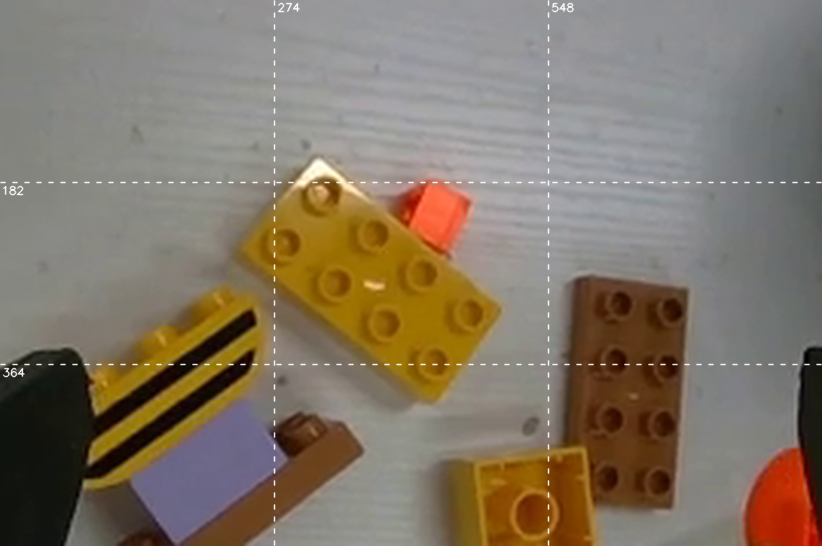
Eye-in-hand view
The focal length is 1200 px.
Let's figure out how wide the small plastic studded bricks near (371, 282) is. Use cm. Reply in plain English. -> The small plastic studded bricks near (371, 282) measures 3.3 centimeters across.
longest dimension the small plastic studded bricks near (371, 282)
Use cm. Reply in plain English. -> A ruler laid along the small plastic studded bricks near (371, 282) would read about 6.4 centimeters.
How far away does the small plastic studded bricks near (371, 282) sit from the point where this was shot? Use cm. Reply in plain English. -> The distance between the lens and the small plastic studded bricks near (371, 282) is 30.3 centimeters.
